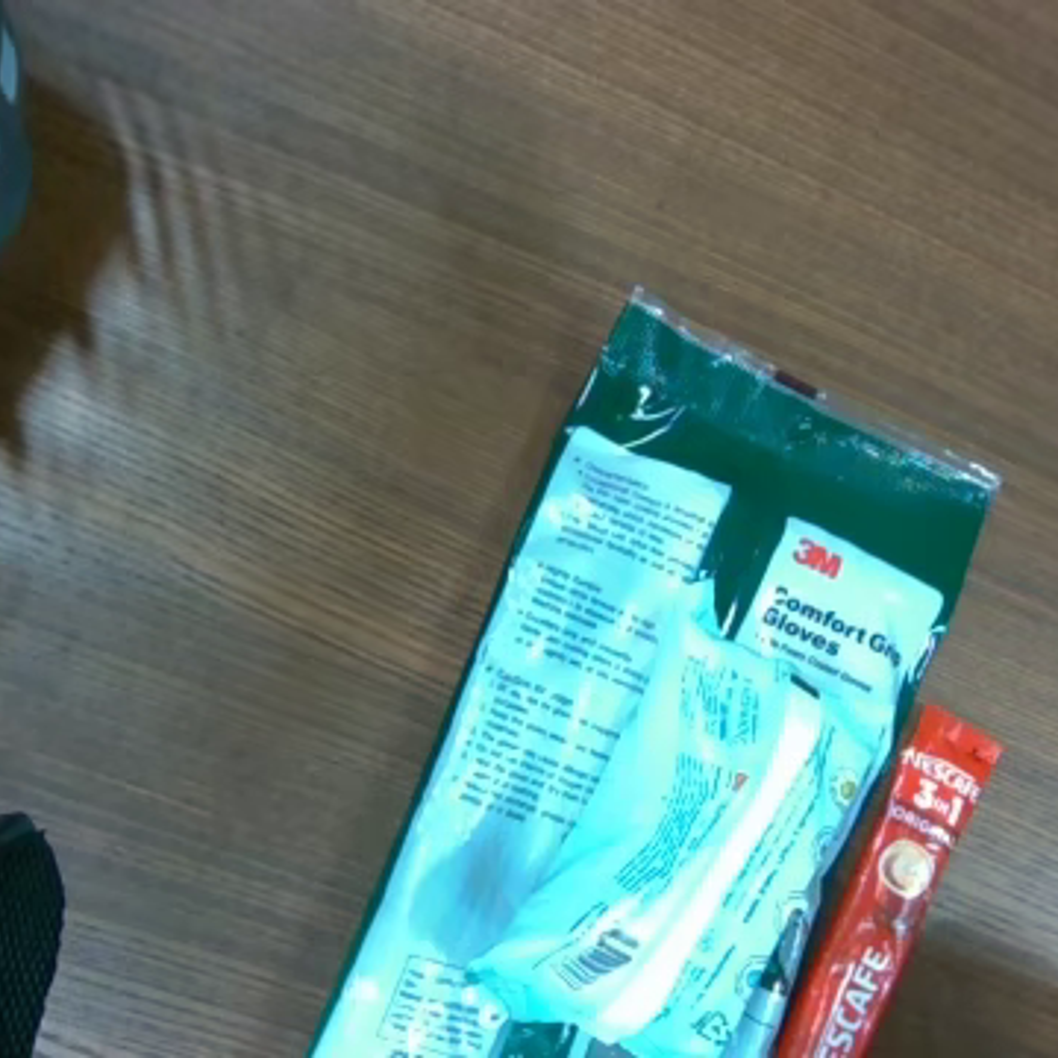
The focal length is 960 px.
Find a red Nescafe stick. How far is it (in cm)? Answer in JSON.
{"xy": [953, 753], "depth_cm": 30.5}
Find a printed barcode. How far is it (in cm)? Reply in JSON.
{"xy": [612, 953], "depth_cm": 24.0}
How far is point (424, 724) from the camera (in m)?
0.28
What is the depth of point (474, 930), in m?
0.26
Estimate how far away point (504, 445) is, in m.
0.30
